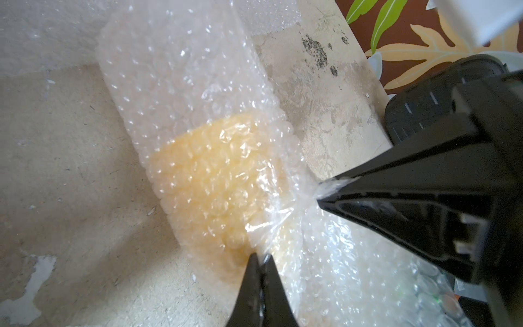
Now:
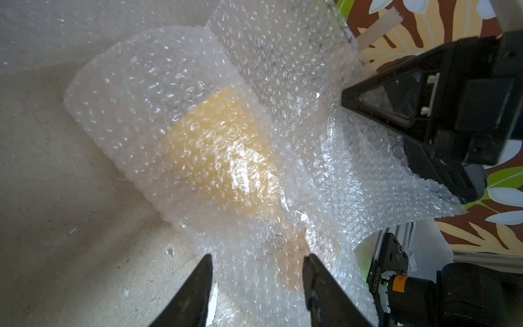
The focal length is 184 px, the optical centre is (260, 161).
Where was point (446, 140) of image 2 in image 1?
moved
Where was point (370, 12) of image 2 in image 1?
[427, 8]
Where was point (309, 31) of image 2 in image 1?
moved
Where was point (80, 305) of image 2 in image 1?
[157, 283]
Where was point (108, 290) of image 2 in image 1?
[179, 272]
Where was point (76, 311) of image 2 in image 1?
[154, 288]
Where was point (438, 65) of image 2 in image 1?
moved
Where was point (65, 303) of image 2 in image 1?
[145, 279]
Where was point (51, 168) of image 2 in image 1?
[134, 151]
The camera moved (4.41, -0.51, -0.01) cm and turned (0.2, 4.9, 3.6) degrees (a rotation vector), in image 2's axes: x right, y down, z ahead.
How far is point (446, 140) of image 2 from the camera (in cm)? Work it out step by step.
Same point in image 1: it moved, so can't triangulate
Depth ≈ 11.4 cm
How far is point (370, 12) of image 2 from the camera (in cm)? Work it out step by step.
Same point in image 1: (427, 8)
Lens distortion: small, but non-square pixels can throw off triangulation
Depth ≈ 36.8 cm
